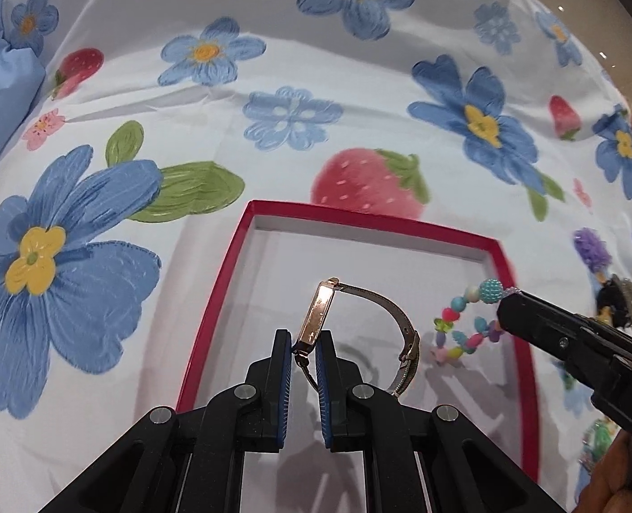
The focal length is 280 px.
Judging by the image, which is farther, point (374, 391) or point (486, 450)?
point (374, 391)

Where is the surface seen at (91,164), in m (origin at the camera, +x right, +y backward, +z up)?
(-0.233, -0.207, 0.100)

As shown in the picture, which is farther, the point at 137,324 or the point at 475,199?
the point at 475,199

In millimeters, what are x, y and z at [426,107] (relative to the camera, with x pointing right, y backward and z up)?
(158, -330, 212)

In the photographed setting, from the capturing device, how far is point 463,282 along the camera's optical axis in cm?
20.0

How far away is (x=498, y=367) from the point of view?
0.159m

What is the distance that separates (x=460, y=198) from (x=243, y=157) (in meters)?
0.220

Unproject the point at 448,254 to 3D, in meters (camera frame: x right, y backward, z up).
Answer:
(0.112, -0.214, 0.003)

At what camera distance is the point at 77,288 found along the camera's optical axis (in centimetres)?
14.7

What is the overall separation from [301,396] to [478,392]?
0.121 meters

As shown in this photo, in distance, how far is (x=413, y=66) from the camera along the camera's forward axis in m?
0.327

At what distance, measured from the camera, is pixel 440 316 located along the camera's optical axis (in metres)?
0.180

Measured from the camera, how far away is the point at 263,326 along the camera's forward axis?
163mm

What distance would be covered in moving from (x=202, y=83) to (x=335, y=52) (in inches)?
7.27

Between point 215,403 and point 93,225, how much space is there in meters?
0.202

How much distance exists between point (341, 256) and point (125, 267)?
160 mm

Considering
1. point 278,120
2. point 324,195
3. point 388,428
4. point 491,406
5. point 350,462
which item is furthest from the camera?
point 278,120

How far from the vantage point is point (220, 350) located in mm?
149

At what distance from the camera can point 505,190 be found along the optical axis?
0.903 ft

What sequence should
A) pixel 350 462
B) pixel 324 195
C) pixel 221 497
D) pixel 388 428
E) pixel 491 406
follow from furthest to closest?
pixel 324 195 → pixel 491 406 → pixel 350 462 → pixel 388 428 → pixel 221 497

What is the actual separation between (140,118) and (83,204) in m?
0.131

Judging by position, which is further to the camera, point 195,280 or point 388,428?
point 195,280

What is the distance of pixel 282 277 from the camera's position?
18.7 centimetres
